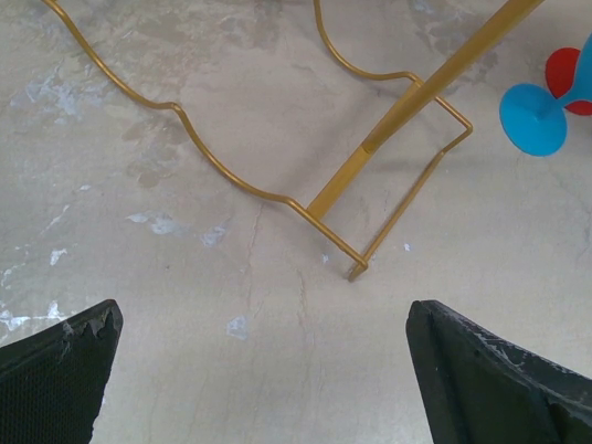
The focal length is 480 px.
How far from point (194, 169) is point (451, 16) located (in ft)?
0.961

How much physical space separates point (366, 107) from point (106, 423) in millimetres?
312

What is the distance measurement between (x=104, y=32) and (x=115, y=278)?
0.191 m

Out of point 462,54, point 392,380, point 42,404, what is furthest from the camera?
point 392,380

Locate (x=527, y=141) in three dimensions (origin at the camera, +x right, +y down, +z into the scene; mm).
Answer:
(217, -75, 444)

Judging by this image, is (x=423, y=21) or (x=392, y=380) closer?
(x=392, y=380)

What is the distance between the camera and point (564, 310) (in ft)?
1.354

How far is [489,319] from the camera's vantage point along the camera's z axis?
0.393 m

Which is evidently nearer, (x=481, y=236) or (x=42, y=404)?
(x=42, y=404)

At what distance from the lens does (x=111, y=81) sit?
360 mm

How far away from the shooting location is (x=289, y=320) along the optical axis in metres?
0.351

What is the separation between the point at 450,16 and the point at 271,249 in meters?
0.292

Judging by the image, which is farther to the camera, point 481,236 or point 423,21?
point 423,21

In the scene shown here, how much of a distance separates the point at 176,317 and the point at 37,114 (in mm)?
177

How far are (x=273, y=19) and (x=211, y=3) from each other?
5.3cm

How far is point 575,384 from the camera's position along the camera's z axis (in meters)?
0.083

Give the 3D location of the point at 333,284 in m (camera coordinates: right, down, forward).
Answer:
(0.029, 0.048, 0.366)

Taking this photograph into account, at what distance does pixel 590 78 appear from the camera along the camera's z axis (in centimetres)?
35.6

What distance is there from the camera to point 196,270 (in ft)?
1.126

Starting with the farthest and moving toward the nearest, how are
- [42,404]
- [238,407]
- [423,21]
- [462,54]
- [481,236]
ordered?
[423,21] > [481,236] > [238,407] > [462,54] > [42,404]

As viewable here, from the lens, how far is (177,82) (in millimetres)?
373

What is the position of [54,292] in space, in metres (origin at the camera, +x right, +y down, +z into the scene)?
(-0.162, 0.047, 0.317)

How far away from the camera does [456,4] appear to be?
0.463 m
